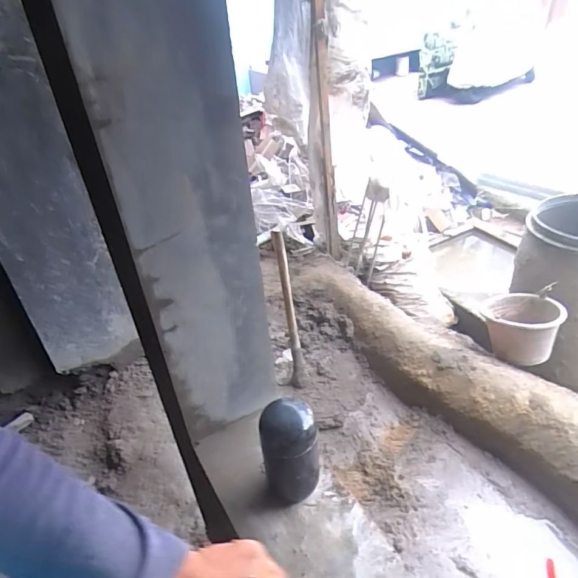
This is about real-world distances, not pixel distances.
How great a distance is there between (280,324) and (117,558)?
5.512 ft

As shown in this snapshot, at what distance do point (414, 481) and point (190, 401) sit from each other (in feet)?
3.82

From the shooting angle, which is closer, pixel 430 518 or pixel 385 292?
pixel 430 518

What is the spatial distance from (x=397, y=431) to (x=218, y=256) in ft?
4.44

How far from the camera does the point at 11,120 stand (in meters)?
1.22

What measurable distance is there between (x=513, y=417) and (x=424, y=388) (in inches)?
12.01

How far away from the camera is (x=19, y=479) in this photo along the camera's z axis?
372mm

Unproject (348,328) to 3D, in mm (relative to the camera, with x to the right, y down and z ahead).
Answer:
(259, 172, 1970)

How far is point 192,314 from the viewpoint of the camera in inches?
20.87

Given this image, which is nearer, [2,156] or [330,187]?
[2,156]

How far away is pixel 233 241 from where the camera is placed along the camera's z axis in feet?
1.67

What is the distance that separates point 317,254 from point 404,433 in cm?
103.9

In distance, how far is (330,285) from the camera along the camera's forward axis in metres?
2.09

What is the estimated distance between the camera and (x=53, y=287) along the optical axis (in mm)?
1483

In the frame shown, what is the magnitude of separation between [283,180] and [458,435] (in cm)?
164.8

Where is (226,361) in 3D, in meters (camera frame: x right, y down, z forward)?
(-0.081, 0.094, 0.591)

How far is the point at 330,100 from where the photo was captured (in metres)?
2.10

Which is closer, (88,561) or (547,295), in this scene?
(88,561)

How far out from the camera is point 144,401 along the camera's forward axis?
160.4 centimetres

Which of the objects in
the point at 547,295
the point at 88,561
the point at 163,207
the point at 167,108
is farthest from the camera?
the point at 547,295

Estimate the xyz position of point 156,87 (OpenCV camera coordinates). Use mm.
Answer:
(-114, -174, 392)

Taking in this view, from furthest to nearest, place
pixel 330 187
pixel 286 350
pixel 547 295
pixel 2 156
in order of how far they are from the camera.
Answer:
pixel 330 187, pixel 286 350, pixel 547 295, pixel 2 156

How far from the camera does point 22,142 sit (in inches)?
49.03
